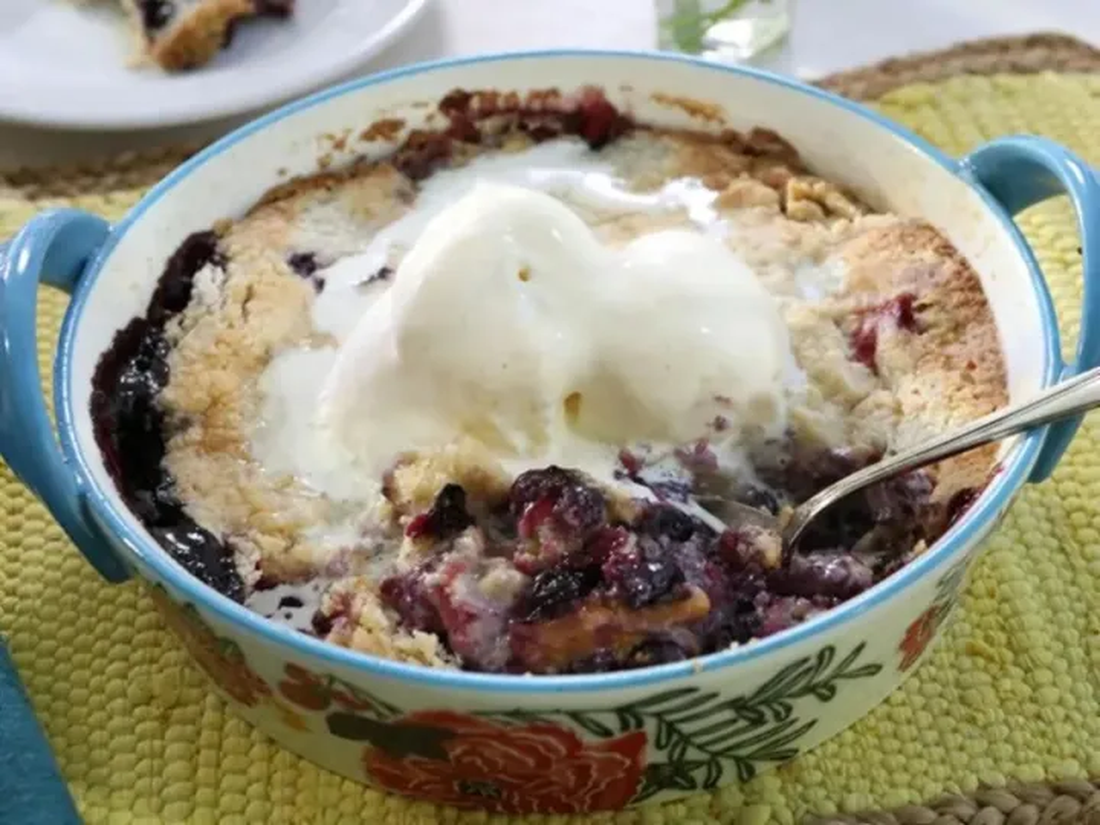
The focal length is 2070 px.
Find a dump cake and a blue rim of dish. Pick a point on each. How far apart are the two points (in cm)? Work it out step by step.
Dump cake: at (544, 390), depth ≈ 49.4 cm
Blue rim of dish: at (543, 683), depth ≈ 41.1 cm
Gap in the image plane ≈ 5.9 cm
Depth gap = 49.4 - 41.1 = 8.3 cm
Straight-line distance = √(gap in the image plane² + depth gap²) = √(5.9² + 8.3²) = 10.2 cm
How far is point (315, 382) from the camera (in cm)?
52.3
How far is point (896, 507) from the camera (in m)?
0.481
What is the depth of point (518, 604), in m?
0.448
